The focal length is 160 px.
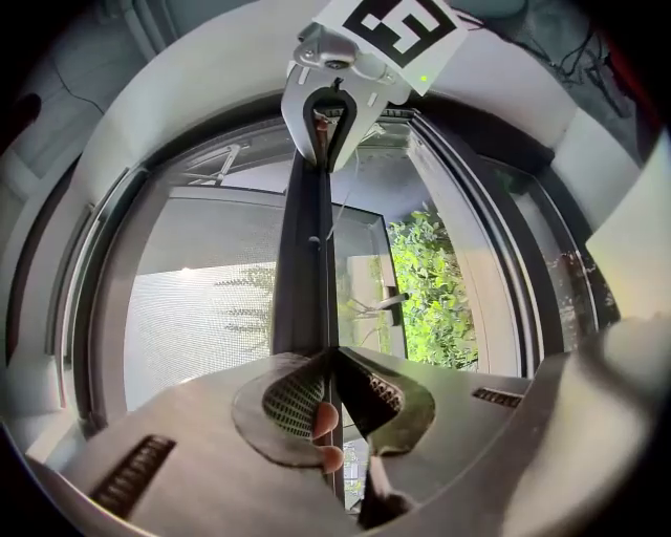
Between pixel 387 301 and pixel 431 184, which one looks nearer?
pixel 431 184

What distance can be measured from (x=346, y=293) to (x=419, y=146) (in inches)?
17.16

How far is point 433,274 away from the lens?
0.472 m

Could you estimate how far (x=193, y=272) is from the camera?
1.075ft

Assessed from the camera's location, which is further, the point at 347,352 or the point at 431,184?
the point at 431,184

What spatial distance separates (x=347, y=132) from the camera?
0.440 ft

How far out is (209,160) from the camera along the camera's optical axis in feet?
1.035

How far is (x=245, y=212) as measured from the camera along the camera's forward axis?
17.46 inches

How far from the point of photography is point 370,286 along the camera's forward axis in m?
0.496

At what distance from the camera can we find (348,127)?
0.129 m

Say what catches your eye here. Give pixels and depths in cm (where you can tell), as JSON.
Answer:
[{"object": "grey mesh", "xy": [199, 314]}, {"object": "bar", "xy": [306, 262], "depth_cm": 12.3}]

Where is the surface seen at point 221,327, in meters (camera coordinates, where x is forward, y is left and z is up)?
(0.310, 0.259, -0.137)

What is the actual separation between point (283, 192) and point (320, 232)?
1.366 ft

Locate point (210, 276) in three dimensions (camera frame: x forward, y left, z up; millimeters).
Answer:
(342, 312, -20)

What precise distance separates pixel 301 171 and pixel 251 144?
311 mm

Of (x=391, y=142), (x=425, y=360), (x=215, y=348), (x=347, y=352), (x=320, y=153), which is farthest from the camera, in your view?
(x=425, y=360)

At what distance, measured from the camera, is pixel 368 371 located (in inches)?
2.90

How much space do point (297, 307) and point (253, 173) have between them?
0.475 m
